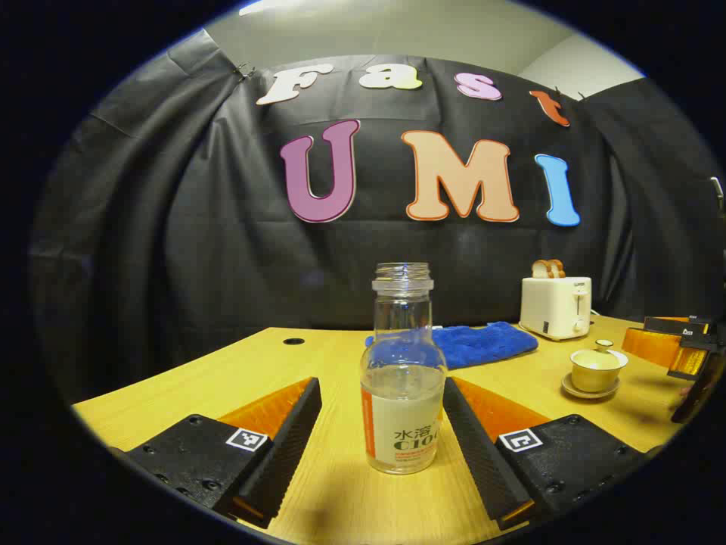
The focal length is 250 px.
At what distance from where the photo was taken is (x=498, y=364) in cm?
32.6

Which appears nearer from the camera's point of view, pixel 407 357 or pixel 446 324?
pixel 407 357

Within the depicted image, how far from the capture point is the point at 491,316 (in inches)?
23.57

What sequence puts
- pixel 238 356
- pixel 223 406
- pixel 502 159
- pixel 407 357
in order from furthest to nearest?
pixel 502 159, pixel 238 356, pixel 223 406, pixel 407 357

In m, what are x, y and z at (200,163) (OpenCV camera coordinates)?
(-0.556, -0.416, 0.600)

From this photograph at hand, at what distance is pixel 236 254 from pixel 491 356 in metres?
0.686

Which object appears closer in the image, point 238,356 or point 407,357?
point 407,357

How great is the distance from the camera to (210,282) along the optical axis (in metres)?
0.622

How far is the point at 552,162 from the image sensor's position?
55.9 centimetres

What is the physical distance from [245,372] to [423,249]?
1.668ft

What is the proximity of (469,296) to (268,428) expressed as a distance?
0.616 metres

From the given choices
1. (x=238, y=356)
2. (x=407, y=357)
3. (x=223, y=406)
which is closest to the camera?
(x=407, y=357)

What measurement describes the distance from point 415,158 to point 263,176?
43.9 cm

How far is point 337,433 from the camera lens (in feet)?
0.658

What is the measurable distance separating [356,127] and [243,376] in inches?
29.43

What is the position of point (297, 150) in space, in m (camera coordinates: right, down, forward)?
(-0.200, -0.407, 0.614)

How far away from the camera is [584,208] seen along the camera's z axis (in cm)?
55.0

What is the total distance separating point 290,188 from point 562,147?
38.84 inches

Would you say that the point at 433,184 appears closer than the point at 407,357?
No

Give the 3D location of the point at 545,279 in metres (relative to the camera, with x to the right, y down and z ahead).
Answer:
(0.421, 0.016, 0.446)

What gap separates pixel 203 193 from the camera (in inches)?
24.17

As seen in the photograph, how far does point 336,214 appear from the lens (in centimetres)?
60.9

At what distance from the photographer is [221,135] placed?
2.010ft
